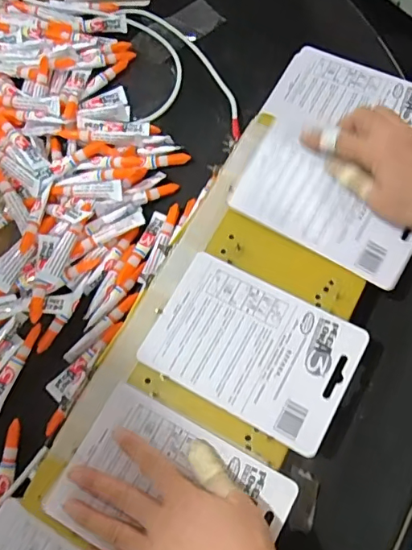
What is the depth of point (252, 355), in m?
0.405
